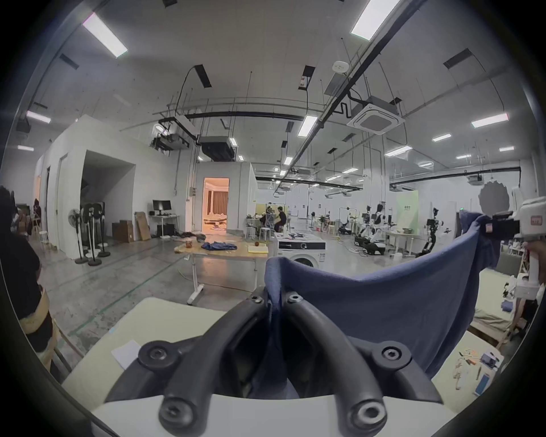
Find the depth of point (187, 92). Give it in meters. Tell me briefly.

Point (187, 92) sits about 4.21 metres away.

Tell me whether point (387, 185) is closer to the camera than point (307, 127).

Nope

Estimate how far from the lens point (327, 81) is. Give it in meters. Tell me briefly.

Estimated at 3.72 metres.

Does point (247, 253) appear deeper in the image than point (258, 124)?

Nope

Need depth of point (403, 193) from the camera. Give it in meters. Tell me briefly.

Roughly 4.51 metres from the viewpoint.

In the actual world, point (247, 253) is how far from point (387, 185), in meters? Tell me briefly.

It's about 7.57 metres.

